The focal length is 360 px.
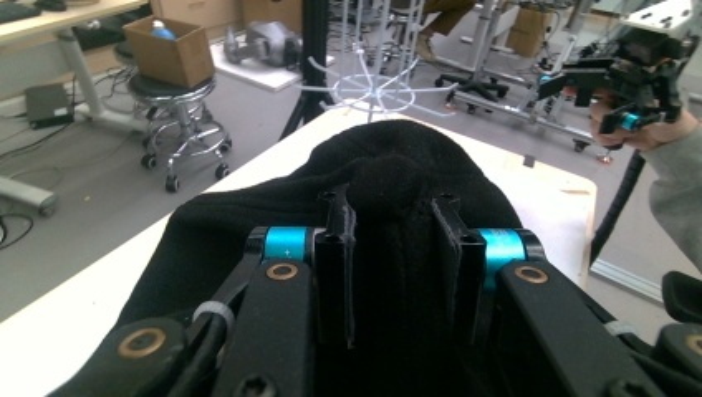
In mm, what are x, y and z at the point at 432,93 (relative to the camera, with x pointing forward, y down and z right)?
(2477, -727, 563)

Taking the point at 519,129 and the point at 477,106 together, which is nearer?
the point at 519,129

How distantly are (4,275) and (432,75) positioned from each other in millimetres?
2641

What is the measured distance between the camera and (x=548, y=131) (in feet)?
7.054

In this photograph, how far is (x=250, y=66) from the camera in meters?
2.446

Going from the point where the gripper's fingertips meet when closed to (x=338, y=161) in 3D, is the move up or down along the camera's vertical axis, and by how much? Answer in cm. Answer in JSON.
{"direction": "up", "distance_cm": 2.5}

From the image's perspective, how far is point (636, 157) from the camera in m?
0.512

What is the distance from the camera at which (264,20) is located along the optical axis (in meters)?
2.839

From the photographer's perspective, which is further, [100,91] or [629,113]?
[100,91]

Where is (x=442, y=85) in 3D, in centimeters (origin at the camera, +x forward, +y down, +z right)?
(254.0, -80.4, 64.8)

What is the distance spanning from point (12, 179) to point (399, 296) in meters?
1.991

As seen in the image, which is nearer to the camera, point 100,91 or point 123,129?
point 123,129

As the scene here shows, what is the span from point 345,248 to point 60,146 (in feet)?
6.943

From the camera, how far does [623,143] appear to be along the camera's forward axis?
0.466 m

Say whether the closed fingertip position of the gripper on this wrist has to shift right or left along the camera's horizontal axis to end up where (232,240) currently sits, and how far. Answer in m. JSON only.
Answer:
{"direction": "left", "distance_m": 0.056}

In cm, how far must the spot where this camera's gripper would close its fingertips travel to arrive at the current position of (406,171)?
2.0

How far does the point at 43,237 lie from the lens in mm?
1270

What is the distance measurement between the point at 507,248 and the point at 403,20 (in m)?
2.750

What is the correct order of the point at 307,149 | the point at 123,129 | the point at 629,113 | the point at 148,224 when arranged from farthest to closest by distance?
1. the point at 123,129
2. the point at 148,224
3. the point at 307,149
4. the point at 629,113

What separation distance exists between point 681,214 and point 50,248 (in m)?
1.668

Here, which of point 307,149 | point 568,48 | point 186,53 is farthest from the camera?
point 568,48

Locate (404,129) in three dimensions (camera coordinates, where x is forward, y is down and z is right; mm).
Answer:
(178, -34, 27)

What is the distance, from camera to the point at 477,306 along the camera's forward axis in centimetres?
8.0

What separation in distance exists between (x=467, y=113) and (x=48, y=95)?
2384mm

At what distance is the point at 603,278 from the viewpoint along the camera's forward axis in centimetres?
135.0

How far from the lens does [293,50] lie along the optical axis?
7.969 ft

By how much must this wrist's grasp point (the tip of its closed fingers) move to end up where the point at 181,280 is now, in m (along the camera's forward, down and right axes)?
(0.029, 0.025, -0.077)
